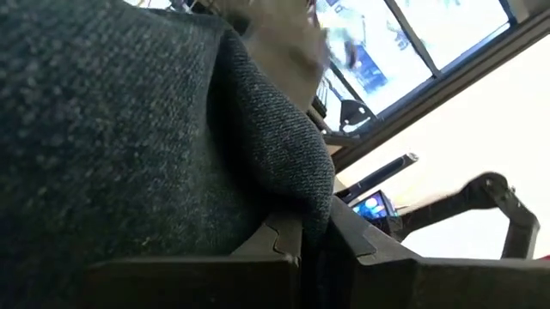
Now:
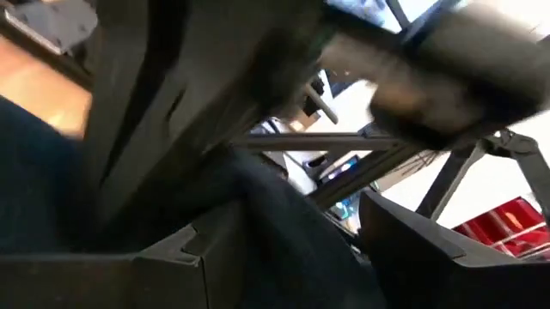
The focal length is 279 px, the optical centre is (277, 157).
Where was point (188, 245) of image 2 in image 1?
on the gripper
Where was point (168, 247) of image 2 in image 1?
on the gripper
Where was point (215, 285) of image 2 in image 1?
on the gripper
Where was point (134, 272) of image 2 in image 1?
on the gripper
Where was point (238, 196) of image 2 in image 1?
on the gripper
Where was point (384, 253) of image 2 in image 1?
on the gripper
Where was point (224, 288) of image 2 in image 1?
on the gripper
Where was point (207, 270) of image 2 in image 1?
on the gripper
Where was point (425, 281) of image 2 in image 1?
on the gripper
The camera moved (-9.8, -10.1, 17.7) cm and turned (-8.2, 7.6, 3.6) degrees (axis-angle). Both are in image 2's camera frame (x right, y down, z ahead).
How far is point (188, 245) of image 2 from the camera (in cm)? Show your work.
In image 1: it moves with the camera, so can't triangulate
Depth ≈ 6.3 cm
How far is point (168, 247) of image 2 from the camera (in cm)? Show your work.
In image 1: it moves with the camera, so can't triangulate
Depth ≈ 6.2 cm
